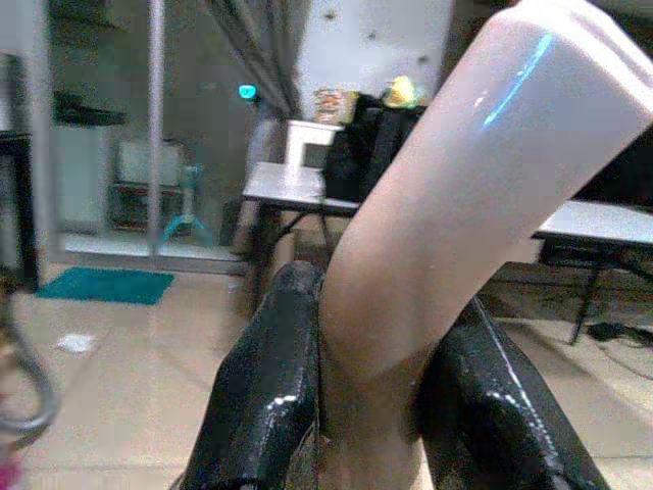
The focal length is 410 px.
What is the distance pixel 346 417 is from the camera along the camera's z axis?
0.07m

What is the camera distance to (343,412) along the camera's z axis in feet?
0.23

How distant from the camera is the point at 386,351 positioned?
0.207 feet

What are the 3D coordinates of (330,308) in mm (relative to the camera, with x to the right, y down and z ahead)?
(1, 11, 66)

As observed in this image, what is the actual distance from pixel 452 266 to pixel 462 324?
11 mm

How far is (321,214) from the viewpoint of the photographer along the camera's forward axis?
3.191ft

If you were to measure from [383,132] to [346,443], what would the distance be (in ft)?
2.79

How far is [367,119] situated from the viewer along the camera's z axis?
898 millimetres

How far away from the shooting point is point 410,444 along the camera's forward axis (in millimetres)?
74

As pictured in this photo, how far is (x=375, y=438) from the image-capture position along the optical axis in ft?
0.23

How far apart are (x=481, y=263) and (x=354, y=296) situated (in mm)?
19

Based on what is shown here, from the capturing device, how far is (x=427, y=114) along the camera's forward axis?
0.06 m

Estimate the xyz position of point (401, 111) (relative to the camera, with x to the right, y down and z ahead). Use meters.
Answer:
(0.161, -0.272, 0.877)

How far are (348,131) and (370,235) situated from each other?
95.6cm

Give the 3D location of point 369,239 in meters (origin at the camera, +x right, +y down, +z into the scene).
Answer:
(0.007, 0.000, 0.061)

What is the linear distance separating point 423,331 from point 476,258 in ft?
0.04

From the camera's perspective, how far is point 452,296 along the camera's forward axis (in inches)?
2.36

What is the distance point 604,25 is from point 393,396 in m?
0.07
